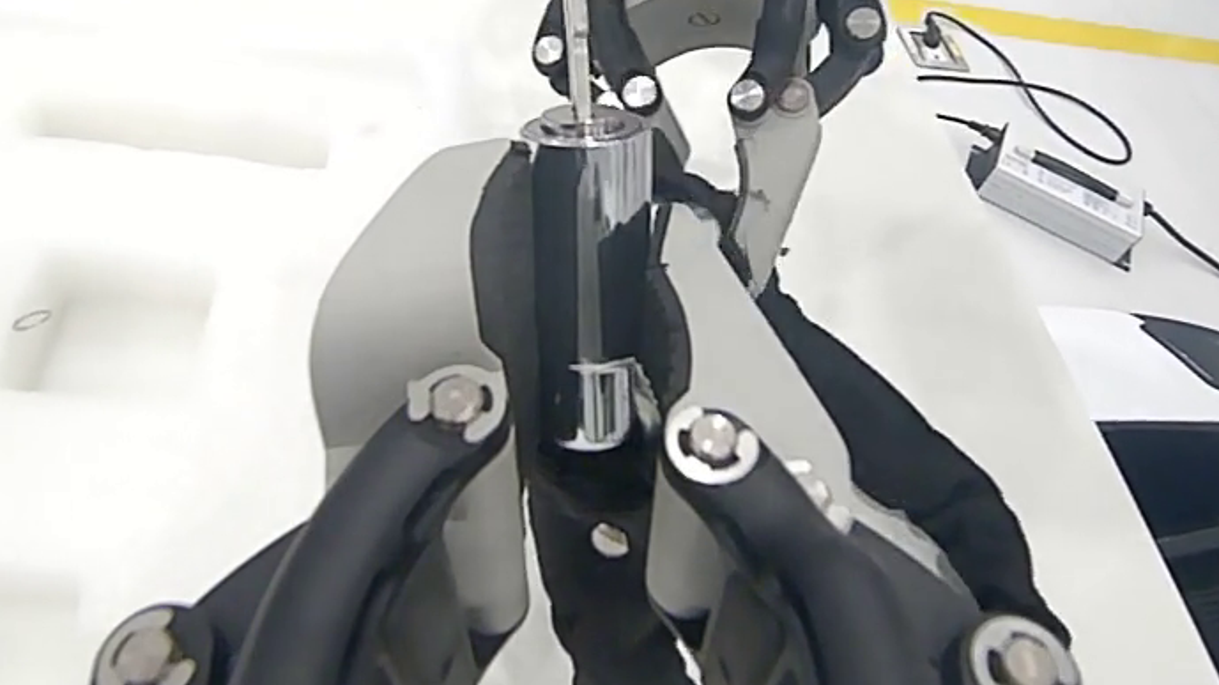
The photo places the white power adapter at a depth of 1334 millimetres.
